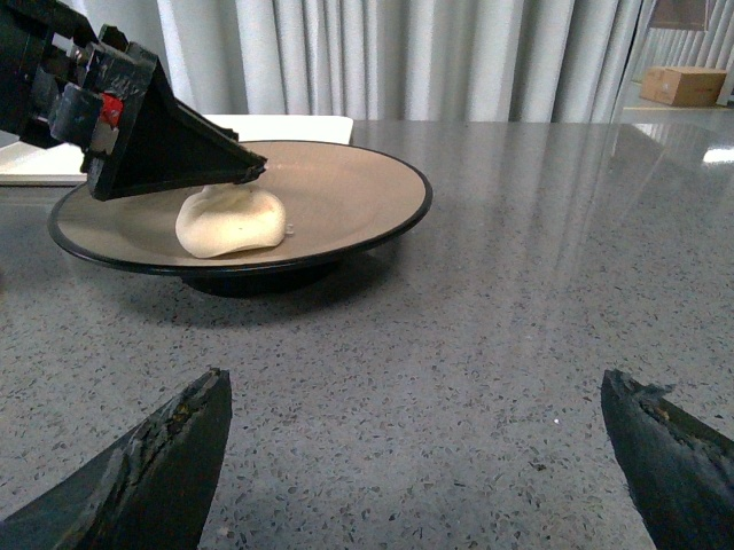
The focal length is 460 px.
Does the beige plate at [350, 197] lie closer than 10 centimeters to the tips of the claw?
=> No.
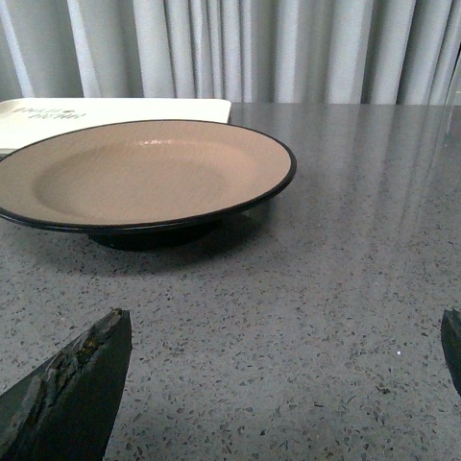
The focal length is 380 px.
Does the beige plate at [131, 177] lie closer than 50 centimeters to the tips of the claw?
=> Yes.
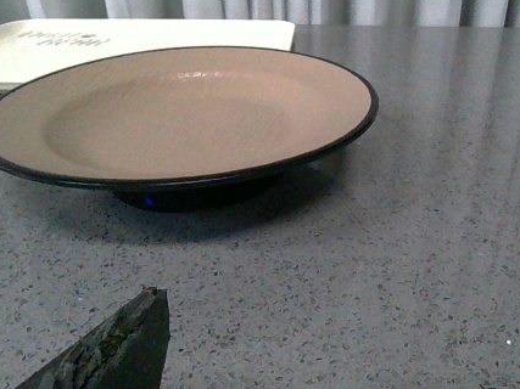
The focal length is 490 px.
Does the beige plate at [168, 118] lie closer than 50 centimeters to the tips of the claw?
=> Yes.
